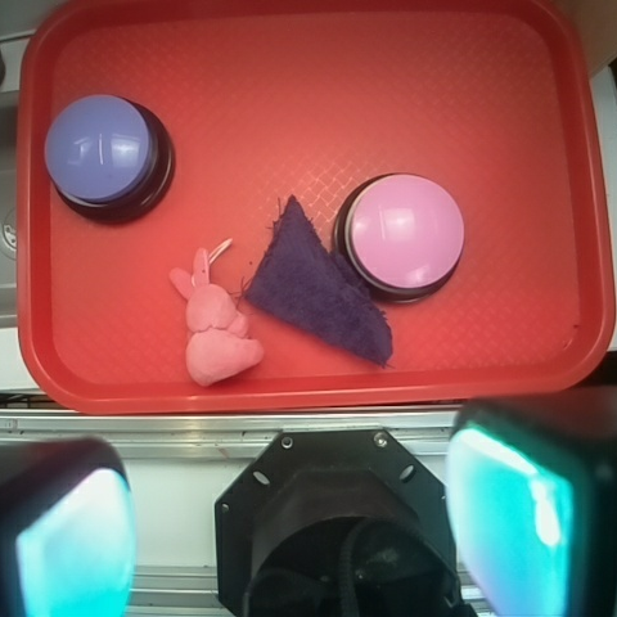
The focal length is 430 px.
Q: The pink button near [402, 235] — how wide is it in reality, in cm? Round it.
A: Roughly 8 cm.
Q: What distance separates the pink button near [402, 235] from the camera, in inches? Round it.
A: The pink button near [402, 235] sits about 10 in away.
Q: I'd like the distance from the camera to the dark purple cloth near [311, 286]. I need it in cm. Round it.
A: 28 cm.
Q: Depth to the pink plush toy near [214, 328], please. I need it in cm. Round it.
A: About 27 cm.
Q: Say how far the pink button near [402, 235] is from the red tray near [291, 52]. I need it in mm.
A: I'd say 170 mm.
